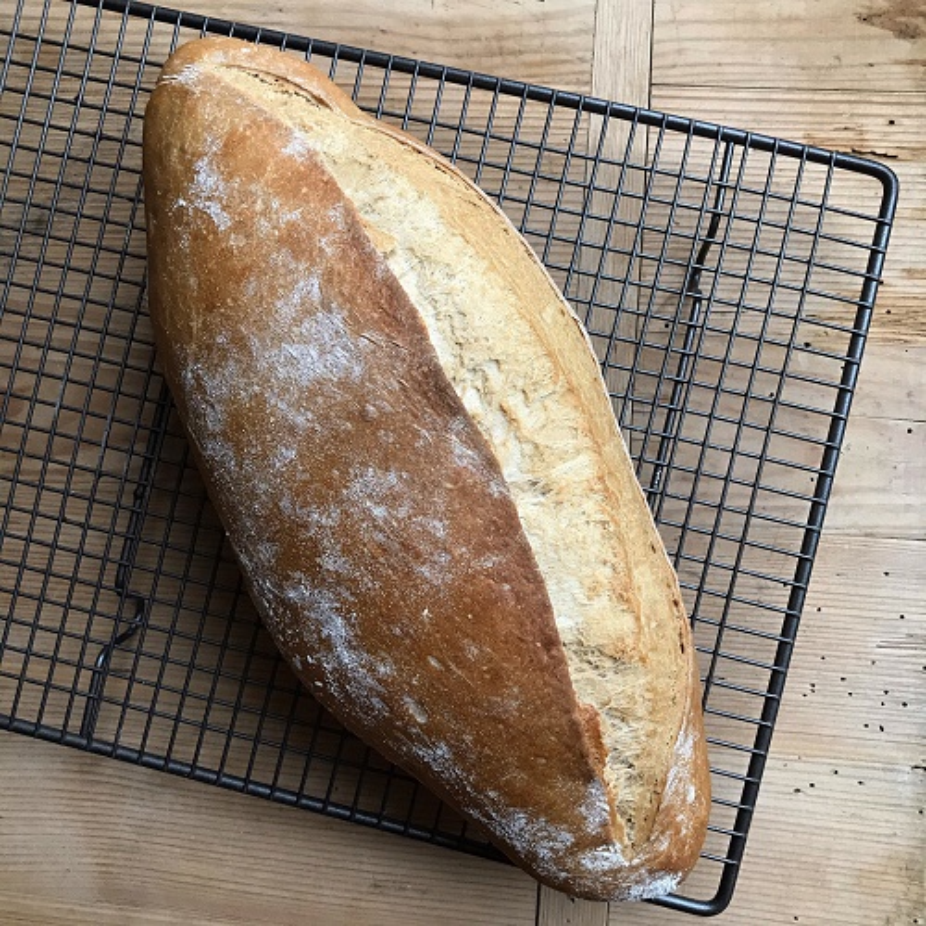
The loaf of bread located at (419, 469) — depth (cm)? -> About 54.7 cm from the camera.
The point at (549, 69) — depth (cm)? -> About 66.5 cm from the camera.
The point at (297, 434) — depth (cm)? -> About 55.6 cm from the camera.
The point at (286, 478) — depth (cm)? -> About 56.0 cm from the camera.
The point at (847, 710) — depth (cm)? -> About 65.3 cm from the camera.
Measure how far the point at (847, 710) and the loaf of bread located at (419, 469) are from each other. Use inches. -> It's about 8.3 in.
